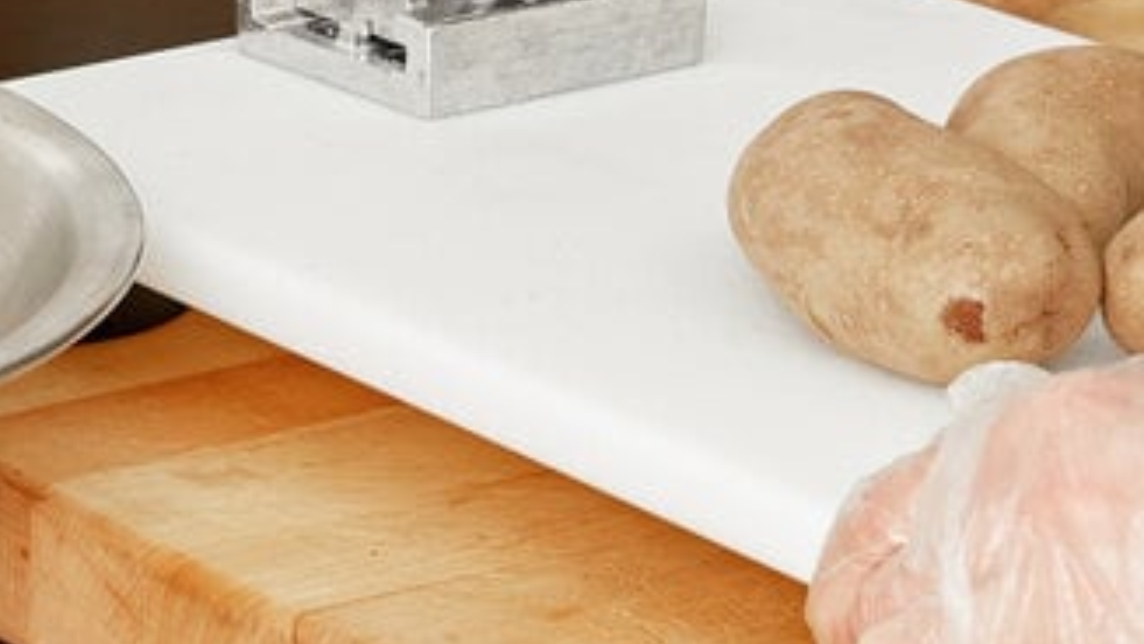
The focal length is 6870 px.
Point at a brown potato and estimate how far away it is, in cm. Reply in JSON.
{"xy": [911, 239], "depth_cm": 206.7}
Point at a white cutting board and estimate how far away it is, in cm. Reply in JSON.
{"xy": [554, 246], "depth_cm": 219.5}
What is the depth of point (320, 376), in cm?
220.2
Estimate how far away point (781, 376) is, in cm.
209.3
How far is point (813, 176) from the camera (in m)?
2.10
